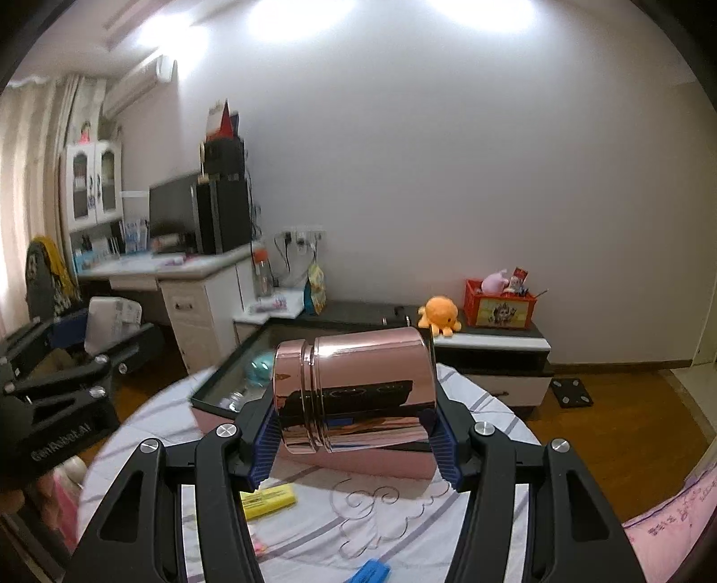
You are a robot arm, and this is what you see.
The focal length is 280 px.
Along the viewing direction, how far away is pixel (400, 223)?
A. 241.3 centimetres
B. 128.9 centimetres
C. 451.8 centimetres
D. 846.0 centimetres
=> B.
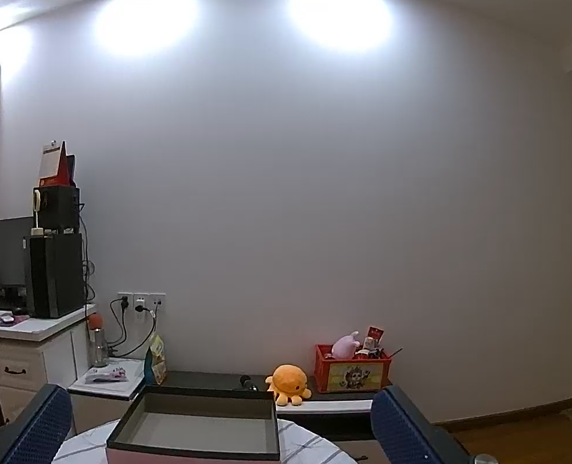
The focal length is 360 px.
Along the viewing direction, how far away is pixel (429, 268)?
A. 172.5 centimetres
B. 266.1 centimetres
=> A.
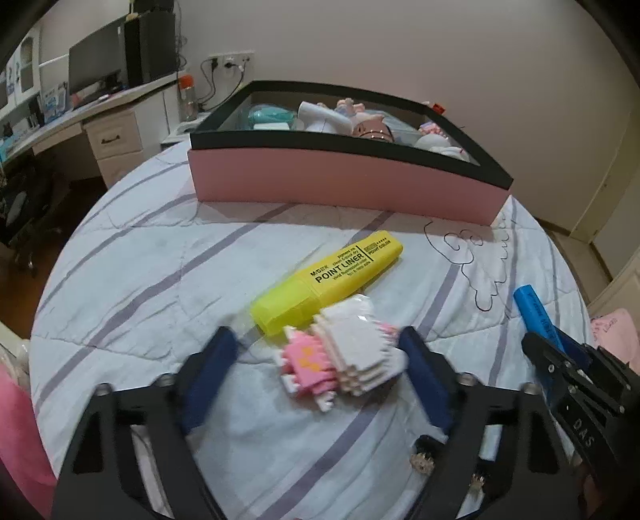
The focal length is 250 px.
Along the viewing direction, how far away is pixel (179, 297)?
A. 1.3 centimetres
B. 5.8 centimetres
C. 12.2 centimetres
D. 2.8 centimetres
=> C.
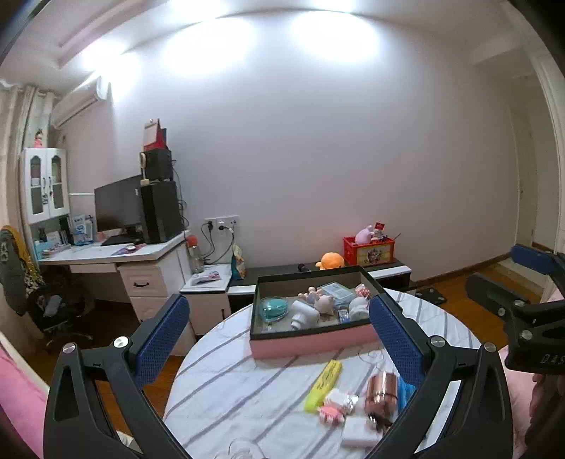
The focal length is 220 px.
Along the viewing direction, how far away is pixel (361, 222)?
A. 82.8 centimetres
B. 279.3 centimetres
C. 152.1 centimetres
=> C.
